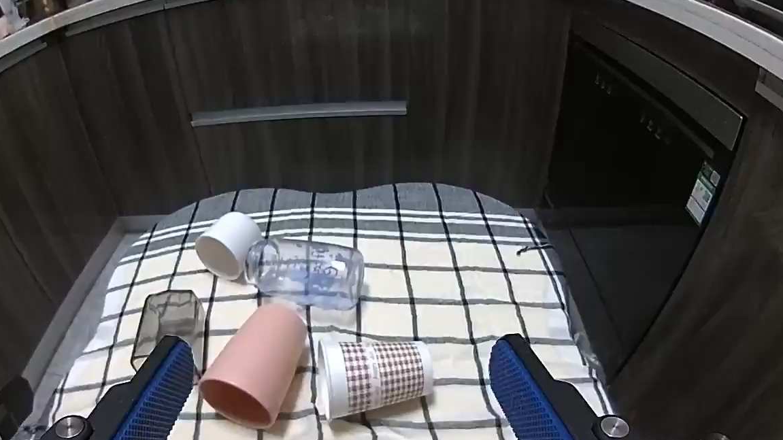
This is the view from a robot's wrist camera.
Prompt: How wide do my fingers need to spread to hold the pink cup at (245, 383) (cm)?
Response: 6.5

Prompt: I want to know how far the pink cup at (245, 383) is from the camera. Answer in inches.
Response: 12.3

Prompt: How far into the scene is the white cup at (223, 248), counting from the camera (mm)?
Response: 471

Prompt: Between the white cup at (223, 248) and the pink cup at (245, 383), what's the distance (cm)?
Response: 19.7

